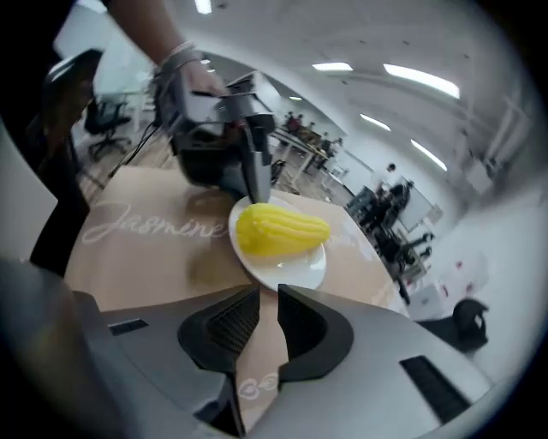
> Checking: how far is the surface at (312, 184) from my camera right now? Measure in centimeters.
Close to 283.5 centimeters.
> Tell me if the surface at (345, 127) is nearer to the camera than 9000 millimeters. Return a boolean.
True
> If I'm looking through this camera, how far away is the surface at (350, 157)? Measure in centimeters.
It's 390.2 centimeters away.
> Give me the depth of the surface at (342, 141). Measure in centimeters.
The camera is 404.5 centimeters from the surface at (342, 141).
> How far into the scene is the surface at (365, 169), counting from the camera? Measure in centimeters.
I'd say 355.1 centimeters.
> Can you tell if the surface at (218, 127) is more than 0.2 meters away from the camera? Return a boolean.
False
